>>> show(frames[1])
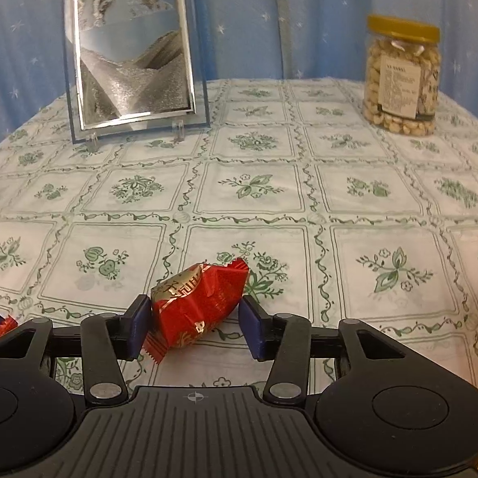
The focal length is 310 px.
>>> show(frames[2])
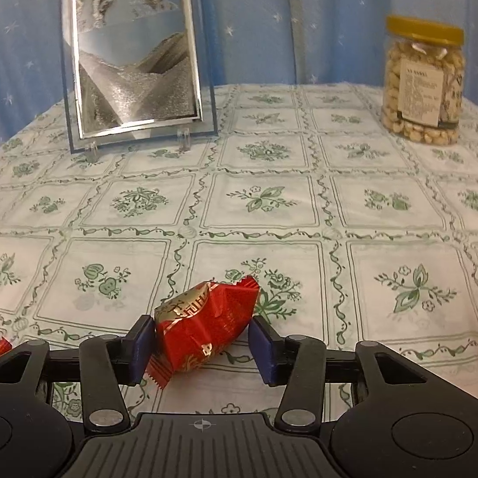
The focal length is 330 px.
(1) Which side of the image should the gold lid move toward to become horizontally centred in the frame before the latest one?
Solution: left
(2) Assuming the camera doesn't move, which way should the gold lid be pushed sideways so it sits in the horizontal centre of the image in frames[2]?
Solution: left
